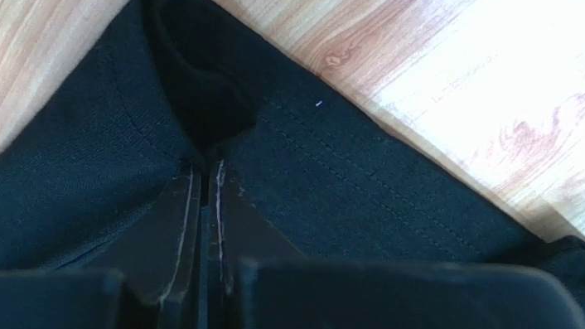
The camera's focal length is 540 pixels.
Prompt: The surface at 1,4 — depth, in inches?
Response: 6.3

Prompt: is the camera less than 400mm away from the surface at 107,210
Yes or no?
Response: Yes

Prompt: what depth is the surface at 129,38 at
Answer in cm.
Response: 15.7

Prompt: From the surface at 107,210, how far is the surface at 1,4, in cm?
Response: 8.3

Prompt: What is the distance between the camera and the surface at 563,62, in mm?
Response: 153

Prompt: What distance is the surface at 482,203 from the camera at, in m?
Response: 0.177

